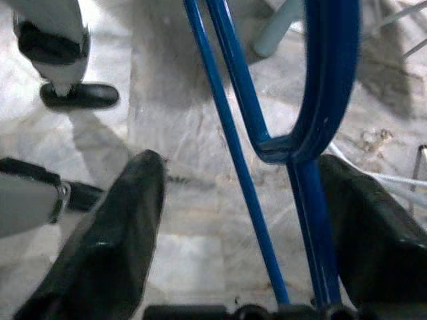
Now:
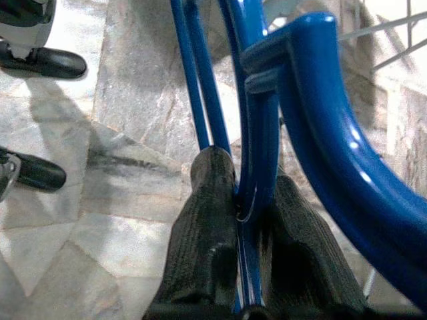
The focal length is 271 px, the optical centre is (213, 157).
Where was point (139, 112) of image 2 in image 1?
[171, 130]
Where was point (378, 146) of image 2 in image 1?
[419, 136]
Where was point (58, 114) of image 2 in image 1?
[97, 141]
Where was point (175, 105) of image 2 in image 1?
[203, 119]
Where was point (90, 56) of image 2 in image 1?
[121, 84]
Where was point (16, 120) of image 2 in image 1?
[62, 151]
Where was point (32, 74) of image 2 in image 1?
[72, 108]
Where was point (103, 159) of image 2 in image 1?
hidden
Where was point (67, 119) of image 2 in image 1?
[105, 144]
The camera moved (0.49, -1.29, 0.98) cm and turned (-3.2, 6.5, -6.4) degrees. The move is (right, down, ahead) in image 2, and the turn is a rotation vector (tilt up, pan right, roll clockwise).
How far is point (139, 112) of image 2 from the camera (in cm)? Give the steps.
Match in image 1: (171, 130)
Lens distortion: small
With the camera's turn undone = (171, 130) rotated by (3.2, -6.5, 6.4) degrees = (143, 107)
Parallax in y = 107 - 112 = -5 px, too small to triangulate
Estimated depth ≈ 73.8 cm
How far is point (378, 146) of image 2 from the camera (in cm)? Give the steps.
Match in image 1: (419, 136)
Lens distortion: small
With the camera's turn undone = (419, 136) rotated by (3.2, -6.5, 6.4) degrees = (377, 143)
Parallax in y = 143 - 146 = -3 px, too small to triangulate
Estimated depth ≈ 114.4 cm
